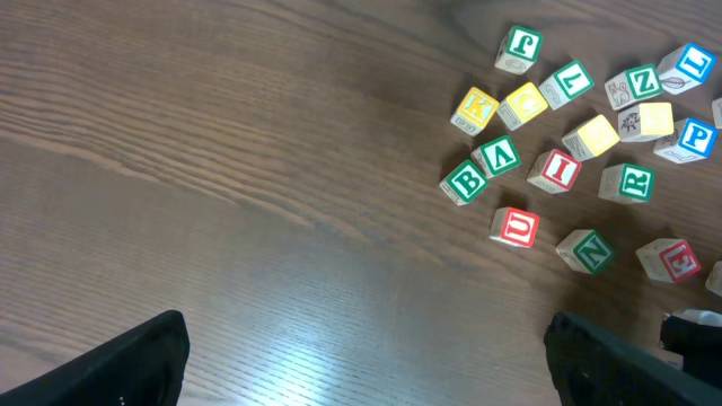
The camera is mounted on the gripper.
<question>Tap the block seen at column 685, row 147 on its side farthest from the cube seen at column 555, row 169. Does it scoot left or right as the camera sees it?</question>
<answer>Left</answer>
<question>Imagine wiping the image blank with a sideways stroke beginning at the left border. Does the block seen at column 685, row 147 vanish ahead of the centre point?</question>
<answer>No</answer>
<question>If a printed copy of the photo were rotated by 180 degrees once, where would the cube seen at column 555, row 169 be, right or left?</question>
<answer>Left</answer>
